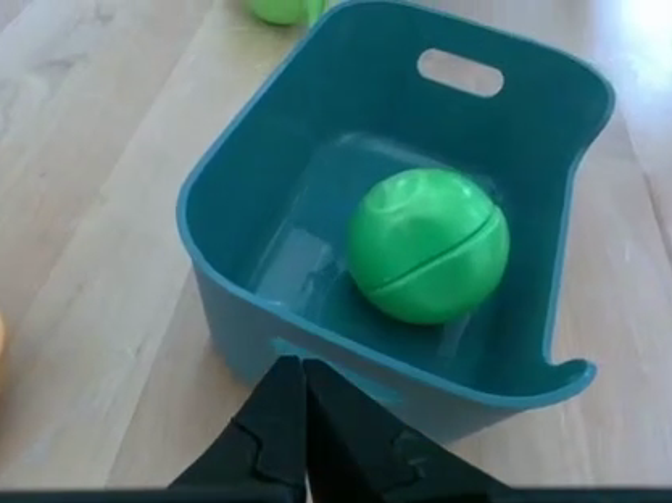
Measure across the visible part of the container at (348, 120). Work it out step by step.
Physical size ≈ 10.7 cm
Edge pixels: (205, 155), (562, 263)
Apparent size = √((562 − 205)² + (263 − 155)²) = 373 px
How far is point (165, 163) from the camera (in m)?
0.22
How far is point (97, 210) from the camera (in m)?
0.20
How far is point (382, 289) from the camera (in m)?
0.17
